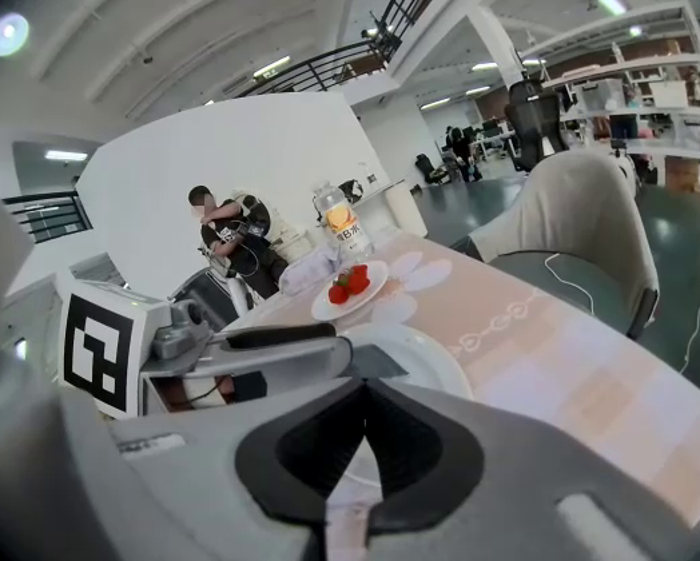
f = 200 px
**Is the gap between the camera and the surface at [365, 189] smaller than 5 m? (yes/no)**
yes

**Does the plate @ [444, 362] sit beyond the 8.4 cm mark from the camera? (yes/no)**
yes

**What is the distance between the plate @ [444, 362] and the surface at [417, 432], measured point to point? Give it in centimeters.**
Looks like 8.4 cm.

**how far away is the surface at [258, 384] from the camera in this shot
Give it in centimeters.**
It's roughly 10.9 cm from the lens.

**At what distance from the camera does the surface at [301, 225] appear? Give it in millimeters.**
2226 mm.

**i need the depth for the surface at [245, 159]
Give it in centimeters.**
Approximately 195.6 cm.

